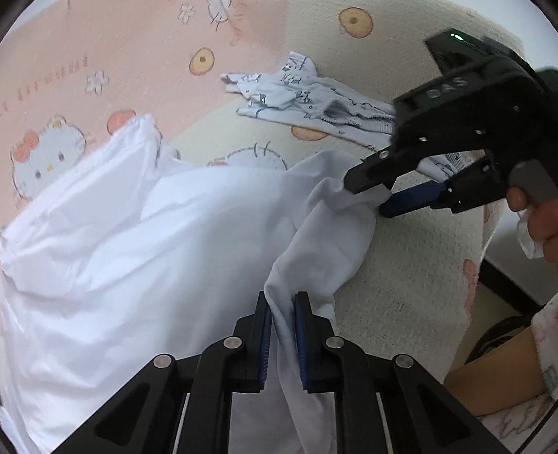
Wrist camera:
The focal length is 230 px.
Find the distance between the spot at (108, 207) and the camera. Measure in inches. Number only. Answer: 8.5
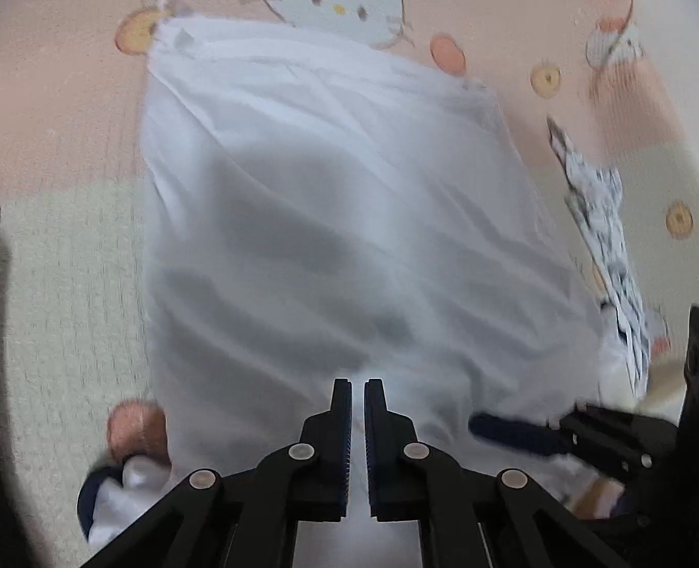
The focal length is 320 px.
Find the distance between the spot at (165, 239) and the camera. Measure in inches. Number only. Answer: 6.5
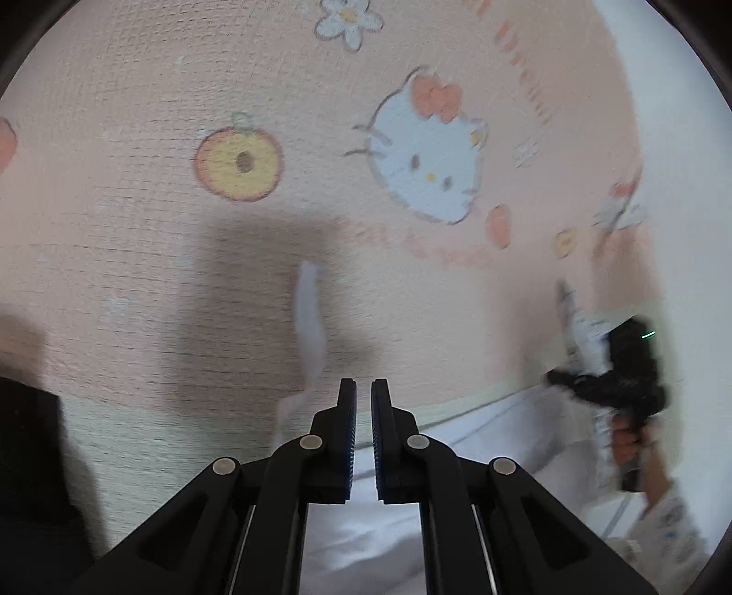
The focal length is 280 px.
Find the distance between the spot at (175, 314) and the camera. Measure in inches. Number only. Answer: 5.1
